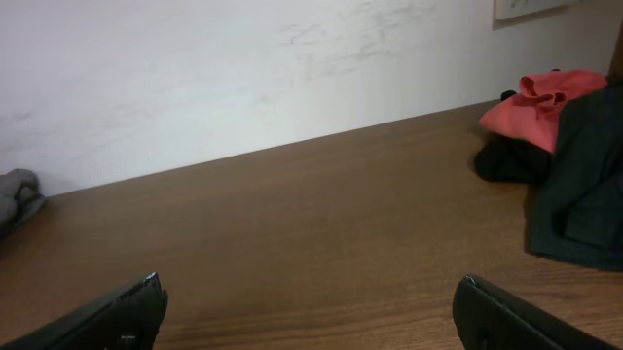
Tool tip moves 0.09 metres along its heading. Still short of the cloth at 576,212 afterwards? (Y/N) Y
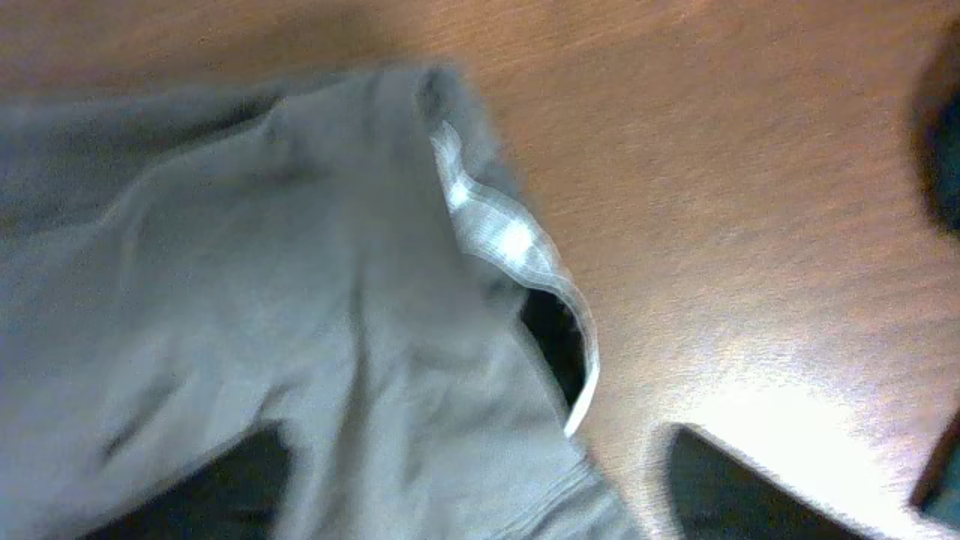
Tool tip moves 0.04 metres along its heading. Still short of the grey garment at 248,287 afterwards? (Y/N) Y
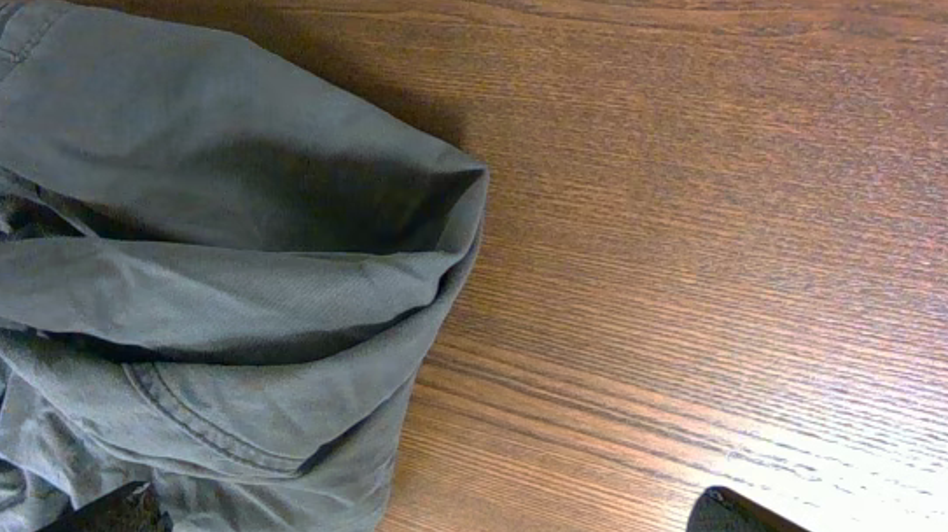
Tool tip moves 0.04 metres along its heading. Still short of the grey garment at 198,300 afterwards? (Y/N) Y
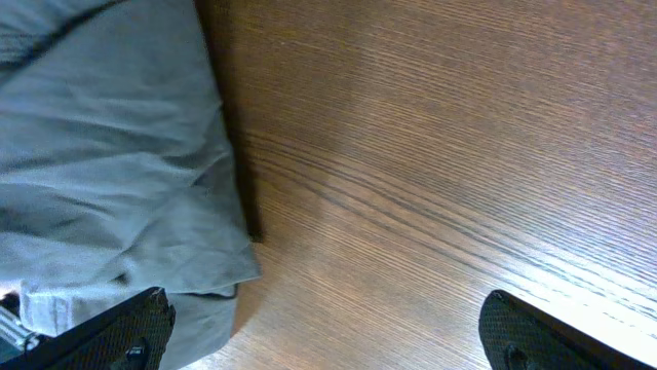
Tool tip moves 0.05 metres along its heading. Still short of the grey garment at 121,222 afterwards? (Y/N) Y
